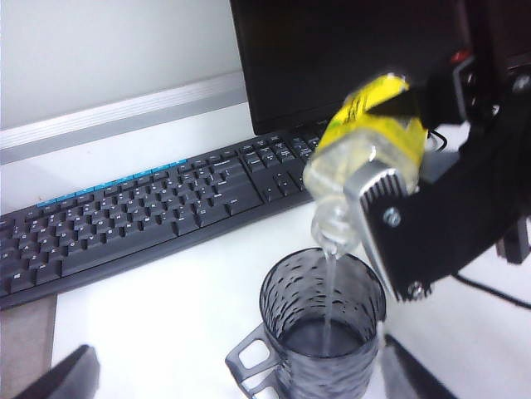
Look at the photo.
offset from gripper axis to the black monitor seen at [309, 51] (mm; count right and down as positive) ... 41, -29
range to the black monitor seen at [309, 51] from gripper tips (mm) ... 321
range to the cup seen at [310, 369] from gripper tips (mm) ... 140
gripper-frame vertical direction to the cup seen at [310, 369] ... down
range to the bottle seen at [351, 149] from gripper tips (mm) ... 109
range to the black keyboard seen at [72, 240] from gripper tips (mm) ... 364
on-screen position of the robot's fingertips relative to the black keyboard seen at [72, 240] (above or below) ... below
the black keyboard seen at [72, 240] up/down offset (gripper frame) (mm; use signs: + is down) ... 151
